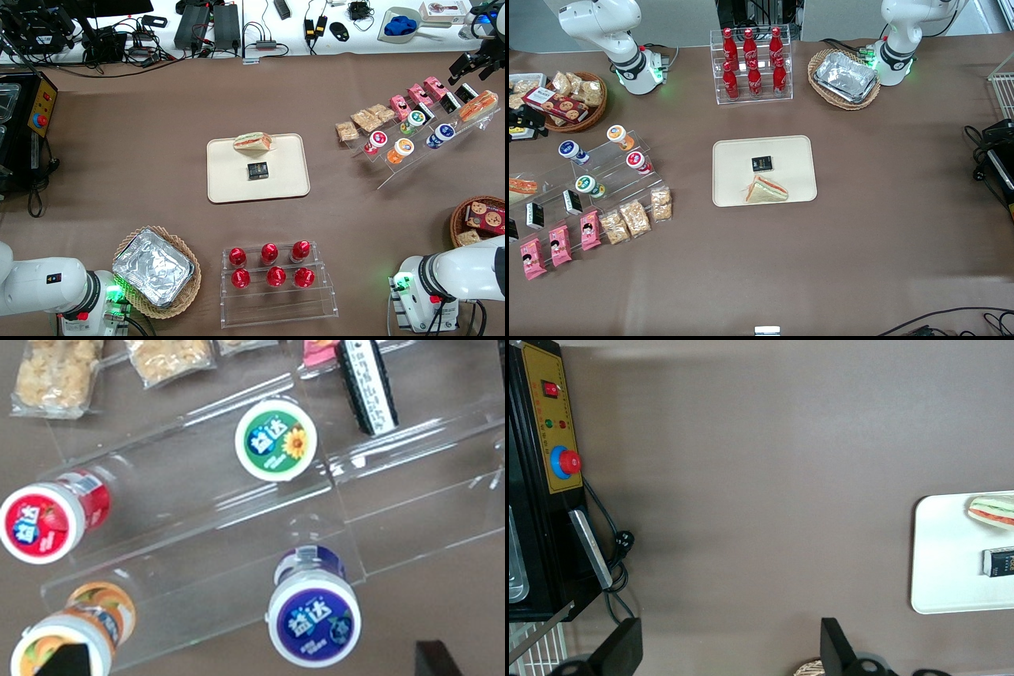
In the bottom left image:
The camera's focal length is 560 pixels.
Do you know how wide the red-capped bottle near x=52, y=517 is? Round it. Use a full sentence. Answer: The real-world width of the red-capped bottle near x=52, y=517 is close to 2 inches.
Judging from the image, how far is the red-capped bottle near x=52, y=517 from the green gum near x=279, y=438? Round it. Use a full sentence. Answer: In the real scene, the red-capped bottle near x=52, y=517 and the green gum near x=279, y=438 are separated by 7 inches, point to point.
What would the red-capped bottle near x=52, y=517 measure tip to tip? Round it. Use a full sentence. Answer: At its longest, the red-capped bottle near x=52, y=517 measures roughly 4 inches.
